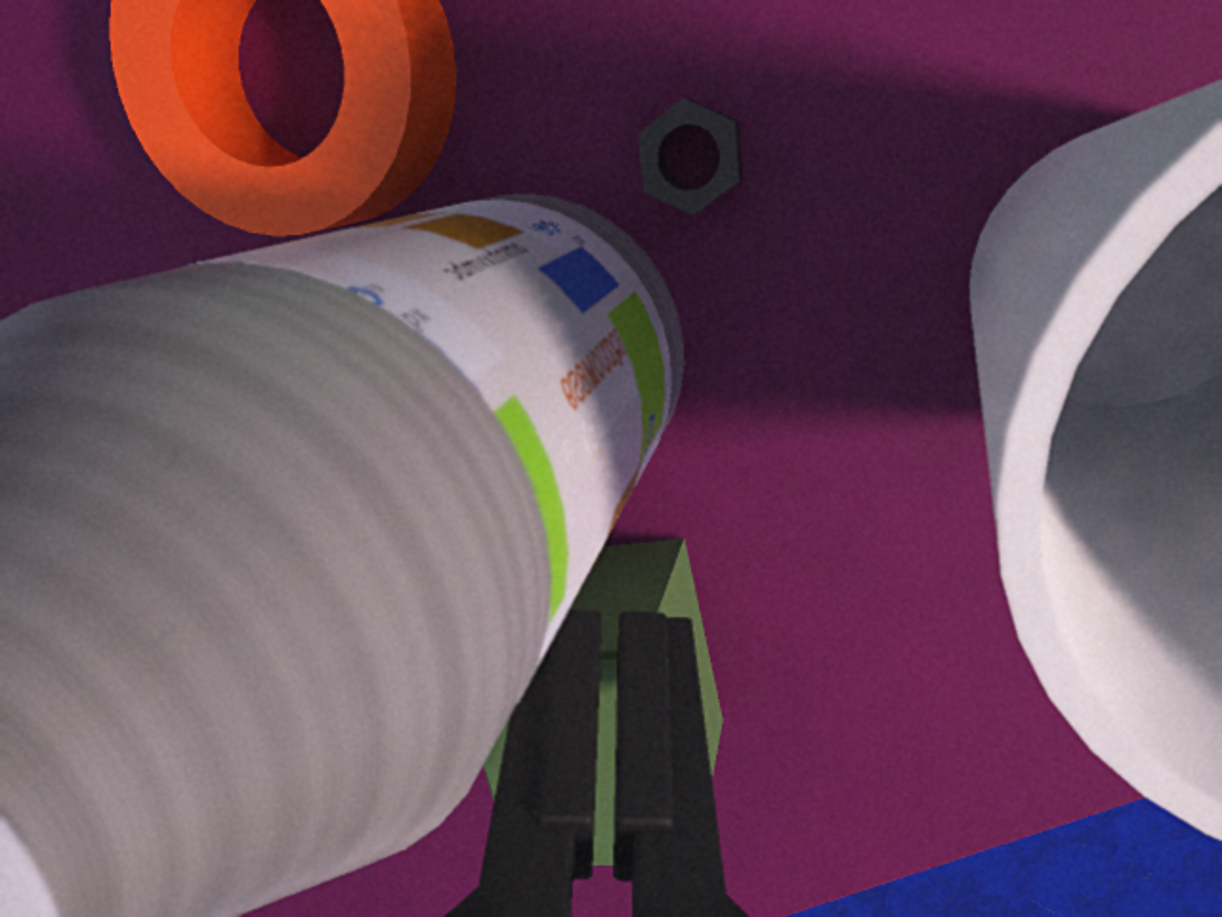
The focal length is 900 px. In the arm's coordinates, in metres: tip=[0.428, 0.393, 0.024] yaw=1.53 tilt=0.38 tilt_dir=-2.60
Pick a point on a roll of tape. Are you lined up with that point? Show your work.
Roll of tape: at (233, 149)
Where the gripper would land: (662, 517)
Offset right in the image ≈ -0.077 m
Offset up in the image ≈ 0.068 m
Image right, in the arm's axes = (cos(yaw), sin(yaw)) = (cos(1.53), sin(1.53)) = (0.041, 0.999)
Image up, in the arm's axes = (-sin(yaw), cos(yaw)) = (-0.999, 0.041)
Move = offset right × image right + offset up × image up = -0.077 × (0.041, 0.999) + 0.068 × (-0.999, 0.041) = (-0.071, -0.074) m
New position = tip + move = (0.428, 0.393) + (-0.071, -0.074) = (0.357, 0.319) m
Length of the move = √((-0.071)² + (-0.074)²) = 0.103 m
Lined up (within 0.02 m)? 0.103 ≥ 0.02, so no
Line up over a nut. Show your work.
Nut: at (657, 155)
Where the gripper would land: (662, 517)
Offset right in the image ≈ -0.003 m
Offset up in the image ≈ 0.070 m
Image right, in the arm's axes = (cos(yaw), sin(yaw)) = (cos(1.53), sin(1.53)) = (0.041, 0.999)
Image up, in the arm's axes = (-sin(yaw), cos(yaw)) = (-0.999, 0.041)
Move = offset right × image right + offset up × image up = -0.003 × (0.041, 0.999) + 0.070 × (-0.999, 0.041) = (-0.070, 0.000) m
New position = tip + move = (0.428, 0.393) + (-0.070, 0.000) = (0.358, 0.393) m
Length of the move = √((-0.070)² + 0.000²) = 0.070 m
Lined up before moving (within 0.02 m)? 0.070 ≥ 0.02, so no
